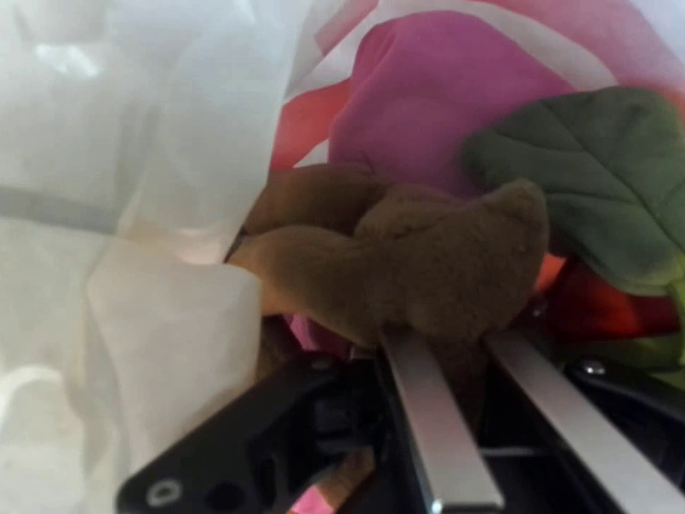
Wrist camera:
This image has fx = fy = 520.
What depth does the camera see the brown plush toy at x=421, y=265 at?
0.13 m
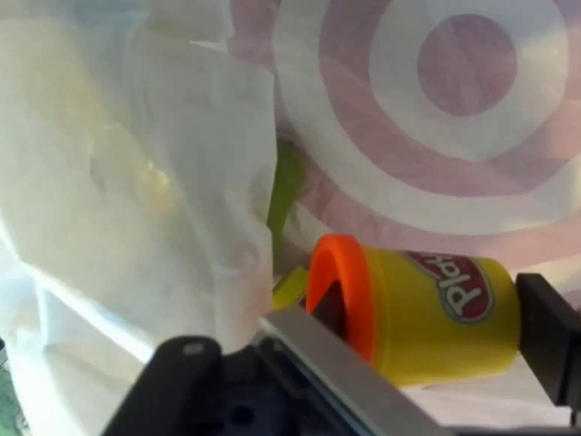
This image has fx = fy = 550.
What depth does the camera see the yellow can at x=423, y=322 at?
0.15 m
